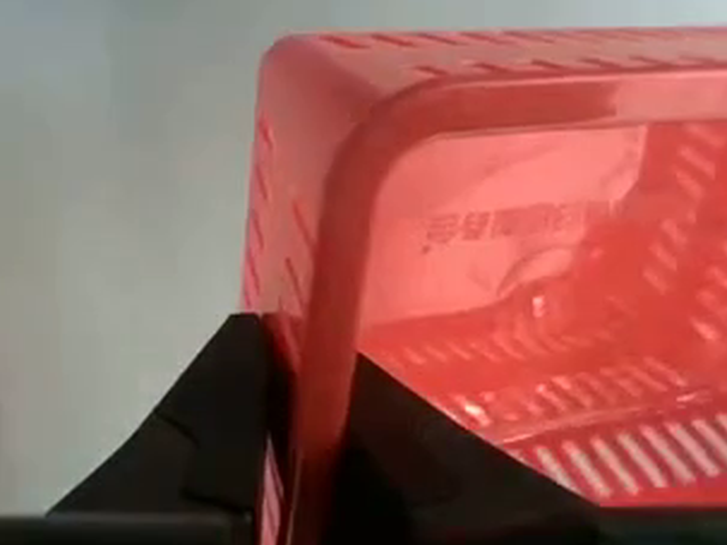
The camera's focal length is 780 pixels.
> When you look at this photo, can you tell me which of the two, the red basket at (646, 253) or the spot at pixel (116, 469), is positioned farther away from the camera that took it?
The red basket at (646, 253).
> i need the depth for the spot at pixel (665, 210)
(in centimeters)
About 16.9cm.
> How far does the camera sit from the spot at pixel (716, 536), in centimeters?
About 3.9cm.
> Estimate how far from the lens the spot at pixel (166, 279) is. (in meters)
About 0.240m.
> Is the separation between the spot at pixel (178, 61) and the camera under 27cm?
Yes.
